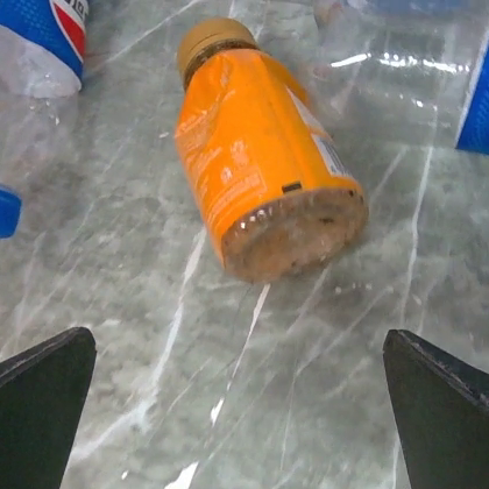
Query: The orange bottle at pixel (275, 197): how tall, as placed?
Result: approx. 2.4 inches
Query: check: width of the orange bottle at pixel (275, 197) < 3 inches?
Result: yes
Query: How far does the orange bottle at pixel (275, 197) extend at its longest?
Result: approx. 4.7 inches
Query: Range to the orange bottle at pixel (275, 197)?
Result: approx. 6.8 inches
